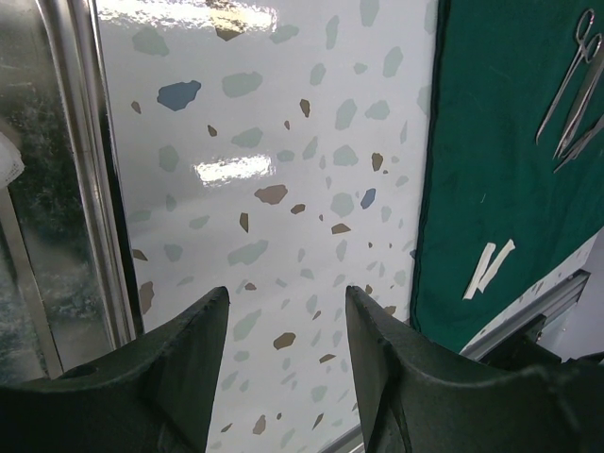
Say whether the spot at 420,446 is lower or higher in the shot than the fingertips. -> Lower.
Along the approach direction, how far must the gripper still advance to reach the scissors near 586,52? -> 29.2 cm.
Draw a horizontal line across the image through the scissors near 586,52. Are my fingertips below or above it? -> Below.
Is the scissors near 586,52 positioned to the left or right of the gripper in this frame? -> Right.
